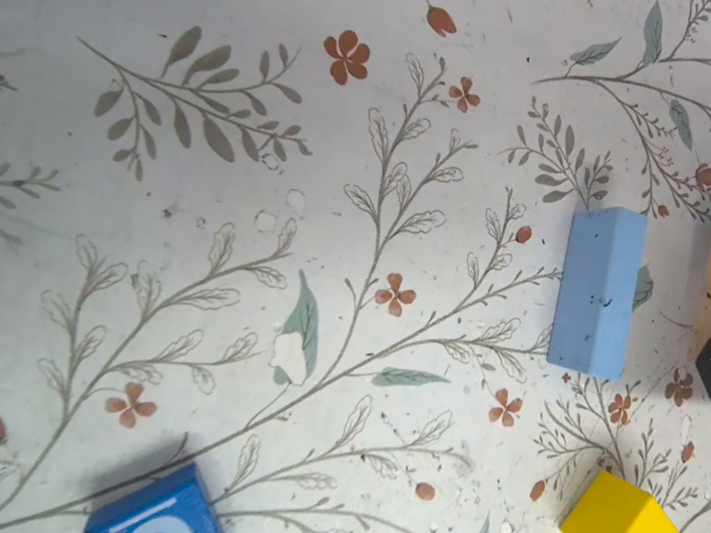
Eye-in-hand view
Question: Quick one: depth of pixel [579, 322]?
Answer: Around 0.207 m

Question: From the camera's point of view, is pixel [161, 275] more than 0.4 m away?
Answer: No

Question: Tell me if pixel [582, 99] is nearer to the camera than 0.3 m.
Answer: Yes

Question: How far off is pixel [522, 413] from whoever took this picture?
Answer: Around 0.220 m

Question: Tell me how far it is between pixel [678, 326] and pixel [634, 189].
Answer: Around 0.065 m

